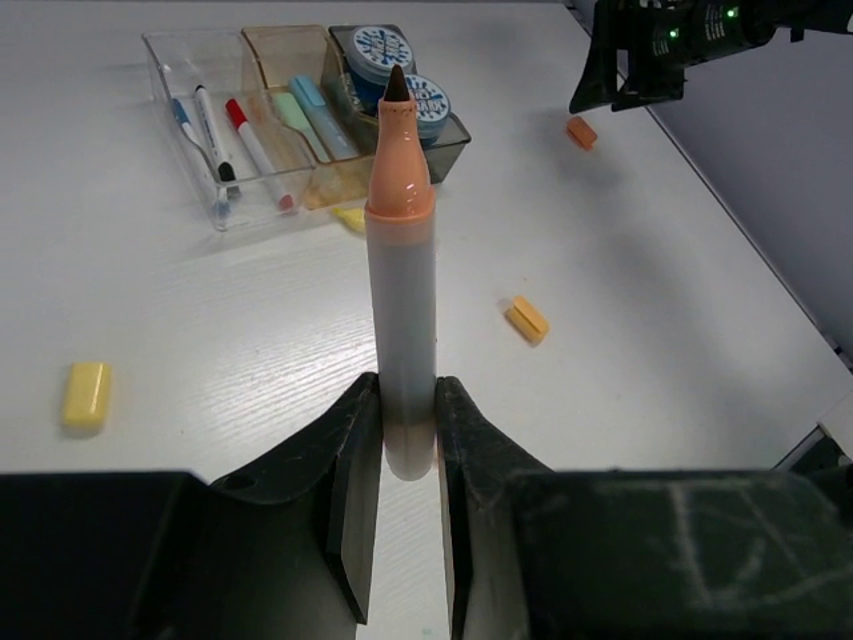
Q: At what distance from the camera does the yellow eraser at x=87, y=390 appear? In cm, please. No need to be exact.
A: That's 33 centimeters.
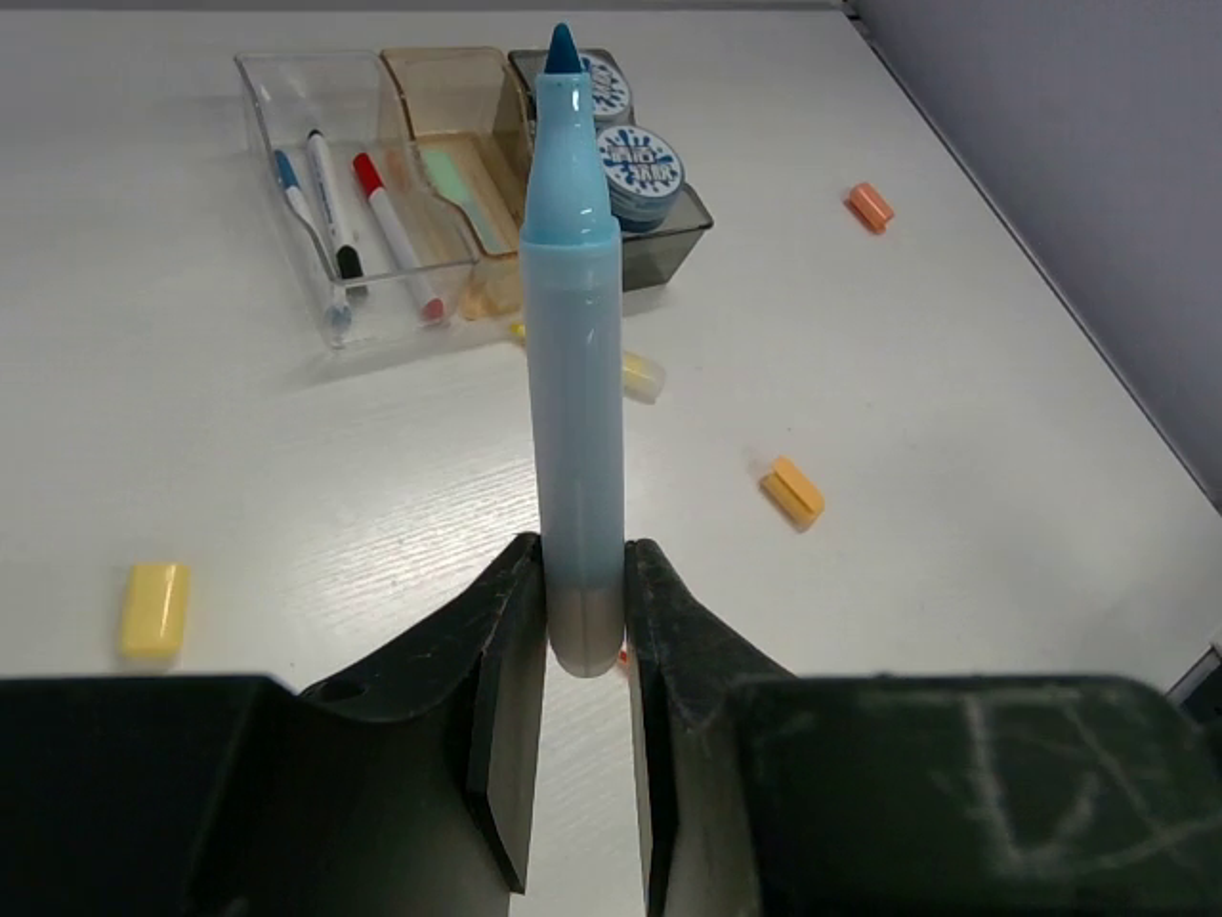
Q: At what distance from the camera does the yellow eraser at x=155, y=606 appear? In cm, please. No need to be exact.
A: That's 31 centimeters.
